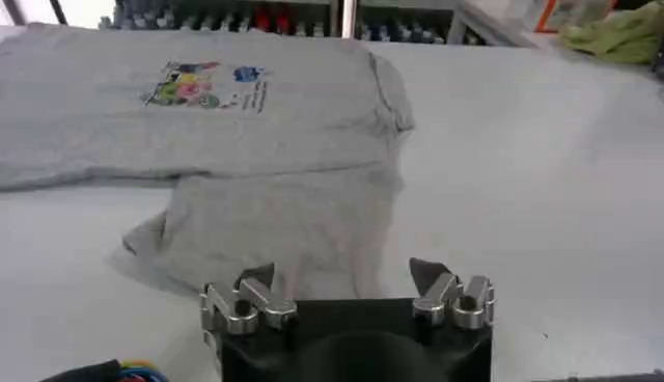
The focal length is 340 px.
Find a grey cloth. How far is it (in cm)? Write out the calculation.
Position in the image: (305, 222)
Edge pixels: (124, 240), (386, 230)
Size in the image = sqrt((386 - 124)**2 + (240 - 230)**2) = 262 px
Real size ~ 20.0 cm
Distance = focal length * real size / size in the image = 340 * 20.0 / 262 = 26.0 cm
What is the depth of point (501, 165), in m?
0.363
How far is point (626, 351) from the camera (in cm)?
21.8
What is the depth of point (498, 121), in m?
0.435
